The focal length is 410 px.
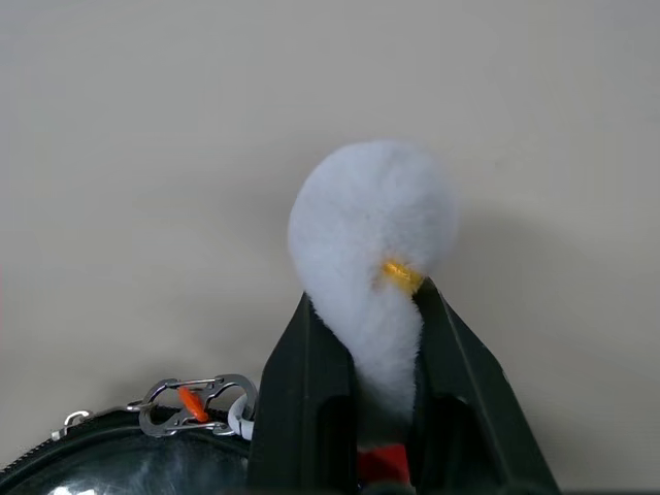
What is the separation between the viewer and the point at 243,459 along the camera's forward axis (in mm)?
113

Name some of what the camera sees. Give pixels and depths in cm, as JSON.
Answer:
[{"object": "small silver clip", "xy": [197, 405], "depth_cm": 12.0}, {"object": "white fluffy ball charm", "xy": [373, 232], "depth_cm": 6.7}]

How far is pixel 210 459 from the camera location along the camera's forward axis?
0.115m

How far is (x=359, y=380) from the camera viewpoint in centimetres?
6.3

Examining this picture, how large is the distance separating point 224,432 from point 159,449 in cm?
2.2

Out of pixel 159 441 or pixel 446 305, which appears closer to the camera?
pixel 446 305

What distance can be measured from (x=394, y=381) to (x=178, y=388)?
0.089 metres

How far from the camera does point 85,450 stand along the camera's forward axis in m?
0.122

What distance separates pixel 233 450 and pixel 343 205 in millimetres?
83

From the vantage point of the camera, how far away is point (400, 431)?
0.217ft

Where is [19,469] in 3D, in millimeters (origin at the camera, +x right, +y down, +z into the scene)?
(-93, 67, 123)

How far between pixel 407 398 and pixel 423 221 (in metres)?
0.029

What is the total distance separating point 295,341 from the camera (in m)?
0.067

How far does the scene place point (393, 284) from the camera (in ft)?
0.216

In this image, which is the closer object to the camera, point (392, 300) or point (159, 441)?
point (392, 300)

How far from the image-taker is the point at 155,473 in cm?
11.7

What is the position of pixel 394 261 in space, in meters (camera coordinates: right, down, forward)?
(0.012, 0.002, 0.067)
